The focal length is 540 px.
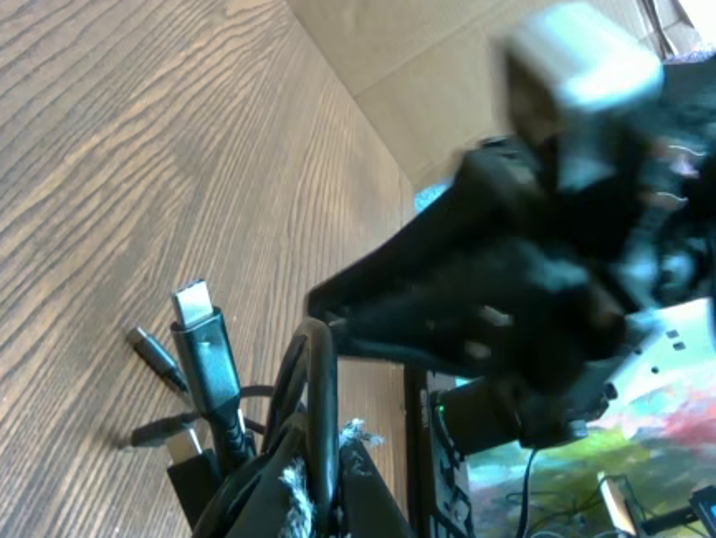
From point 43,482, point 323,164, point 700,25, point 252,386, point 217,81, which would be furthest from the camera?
point 700,25

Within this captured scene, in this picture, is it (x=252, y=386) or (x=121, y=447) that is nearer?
(x=121, y=447)

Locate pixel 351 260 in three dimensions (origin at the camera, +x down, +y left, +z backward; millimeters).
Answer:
(-9, 8, -580)

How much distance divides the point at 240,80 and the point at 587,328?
1.491 feet

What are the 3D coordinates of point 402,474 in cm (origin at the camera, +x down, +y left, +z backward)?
(17.7, -3.8, -46.5)

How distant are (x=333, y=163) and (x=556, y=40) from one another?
52.8 centimetres

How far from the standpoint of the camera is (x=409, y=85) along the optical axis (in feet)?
2.910

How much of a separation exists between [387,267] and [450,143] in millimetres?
801

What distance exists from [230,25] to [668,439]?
1.461 metres

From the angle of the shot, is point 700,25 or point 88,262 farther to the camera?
point 700,25

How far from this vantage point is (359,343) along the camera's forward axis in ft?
0.630

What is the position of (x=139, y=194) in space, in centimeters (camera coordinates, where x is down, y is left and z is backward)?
(-4.6, 13.6, -32.9)

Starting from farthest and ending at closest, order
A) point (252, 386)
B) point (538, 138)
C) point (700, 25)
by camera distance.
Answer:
point (700, 25) → point (252, 386) → point (538, 138)

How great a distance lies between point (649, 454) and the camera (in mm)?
1463

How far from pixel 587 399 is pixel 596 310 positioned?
4.2 centimetres

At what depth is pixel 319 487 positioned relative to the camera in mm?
76

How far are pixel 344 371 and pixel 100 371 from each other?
0.782 feet

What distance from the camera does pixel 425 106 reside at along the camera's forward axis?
2.981ft

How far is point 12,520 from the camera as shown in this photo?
0.189 m

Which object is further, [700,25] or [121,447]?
[700,25]

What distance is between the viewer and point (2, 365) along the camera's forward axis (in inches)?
8.27

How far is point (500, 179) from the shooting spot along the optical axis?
195mm

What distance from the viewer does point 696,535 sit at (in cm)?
146.0
